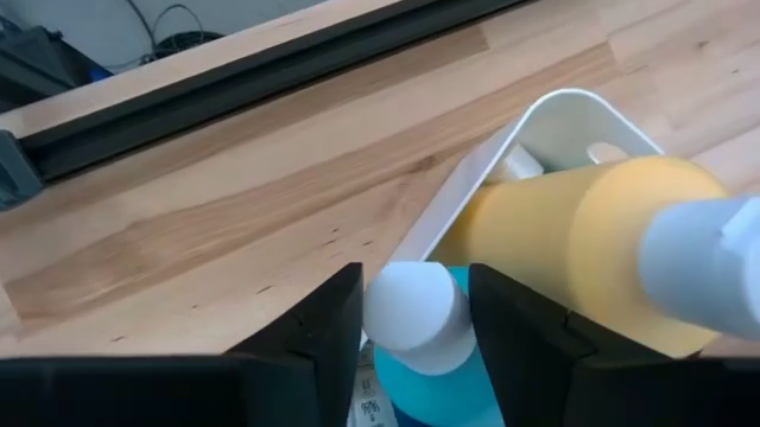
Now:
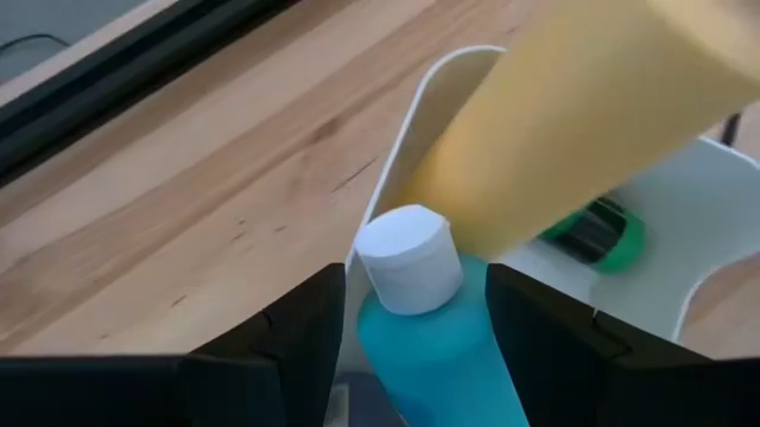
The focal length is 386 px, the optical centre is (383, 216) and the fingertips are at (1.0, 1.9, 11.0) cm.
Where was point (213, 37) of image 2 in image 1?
[345, 63]
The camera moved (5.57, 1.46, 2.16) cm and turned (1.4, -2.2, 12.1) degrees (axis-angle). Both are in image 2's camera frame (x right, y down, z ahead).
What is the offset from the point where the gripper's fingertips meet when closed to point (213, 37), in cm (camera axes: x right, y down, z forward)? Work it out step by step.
Match in image 1: (345, 63)
Lens distortion: small
With the camera's turn undone = (345, 63) rotated by (-1.4, 2.2, -12.1) degrees = (330, 84)
Disparity in x = 330 - 213 = 117 px
Pixels from centre = 330 - 383 = -53 px
Depth = (focal length * move right - pixels from centre * move ahead) / disparity = (386 * 5.57 - (-53) * 2.16) / 117 = (2150.02 - (-114.48)) / 117 = 2264.5 / 117 = 19.4 cm
Right of the camera ≈ -8.6 cm
Down from the camera ≈ -9.1 cm
Offset = (right, down, depth) - fingertips = (-8.6, -9.1, 19.4) - (1.0, 1.9, 11.0) = (-9.6, -11.0, 8.4) cm
Between the fingers? no
